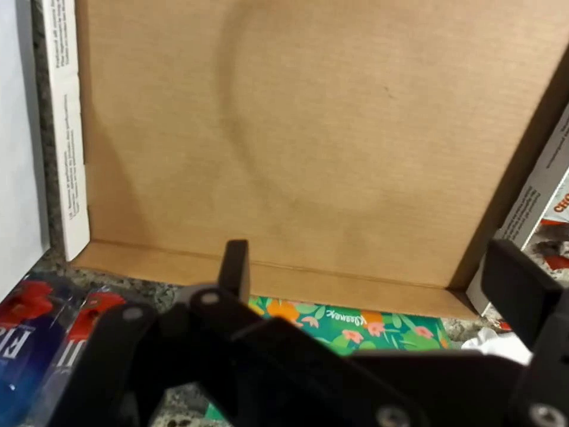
range to the surface at (453, 93) (cm) = 34.9
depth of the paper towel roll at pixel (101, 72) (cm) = Can't see any paper towel roll
pixel of the cardboard tray = (357, 131)
